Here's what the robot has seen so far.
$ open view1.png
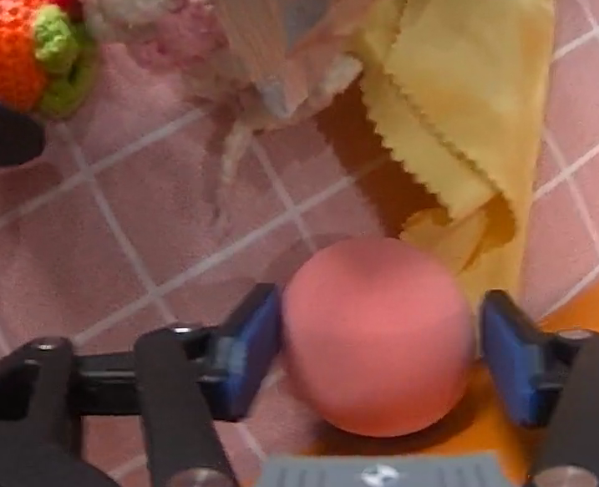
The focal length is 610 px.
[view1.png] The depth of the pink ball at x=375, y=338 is 5.7 inches.
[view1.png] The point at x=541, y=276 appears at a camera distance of 8.1 inches.
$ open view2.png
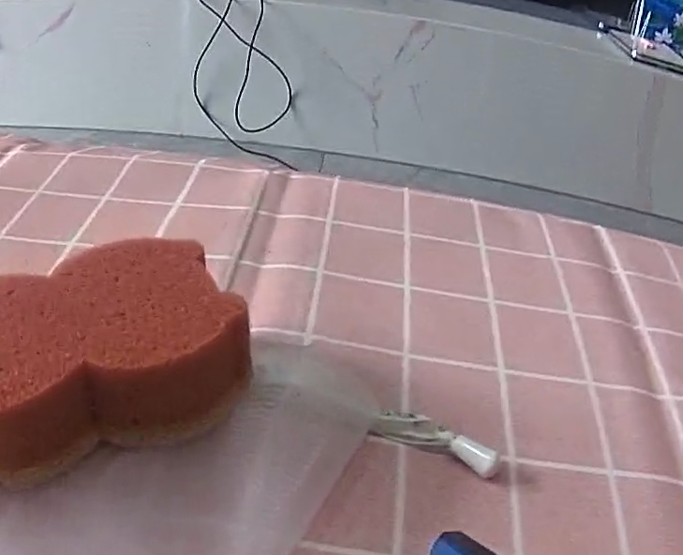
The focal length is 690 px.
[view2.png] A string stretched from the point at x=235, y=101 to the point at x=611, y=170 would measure 29.8 inches.
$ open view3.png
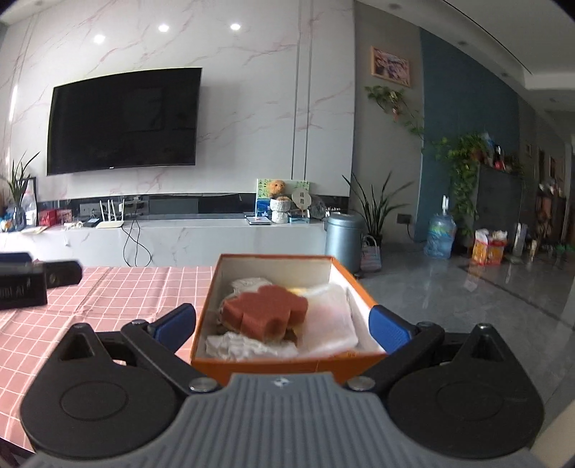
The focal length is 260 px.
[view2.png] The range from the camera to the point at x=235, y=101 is 52.9 inches.
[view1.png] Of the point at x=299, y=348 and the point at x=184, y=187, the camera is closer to the point at x=299, y=348.
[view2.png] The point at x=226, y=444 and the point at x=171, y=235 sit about 5.6 inches from each other.
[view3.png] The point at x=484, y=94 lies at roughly 85.7 inches from the camera.
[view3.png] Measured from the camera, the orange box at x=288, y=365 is 8.4 inches away.
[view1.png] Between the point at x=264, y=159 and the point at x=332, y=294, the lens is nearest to the point at x=332, y=294.
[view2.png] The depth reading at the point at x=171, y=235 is 12.5 inches.
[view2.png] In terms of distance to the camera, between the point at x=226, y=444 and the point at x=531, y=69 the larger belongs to the point at x=531, y=69.
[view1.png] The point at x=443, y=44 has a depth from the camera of 7.1 inches.
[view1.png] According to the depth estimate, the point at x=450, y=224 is 6.7 inches from the camera.
